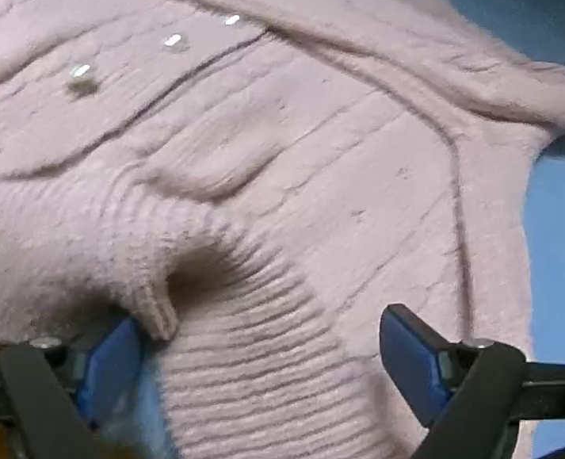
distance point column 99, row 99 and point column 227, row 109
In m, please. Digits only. 0.059
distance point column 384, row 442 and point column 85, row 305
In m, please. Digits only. 0.079
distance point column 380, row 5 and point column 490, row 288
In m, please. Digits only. 0.258
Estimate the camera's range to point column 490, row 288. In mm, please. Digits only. 211
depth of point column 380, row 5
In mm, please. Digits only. 395
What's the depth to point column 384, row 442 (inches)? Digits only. 5.4
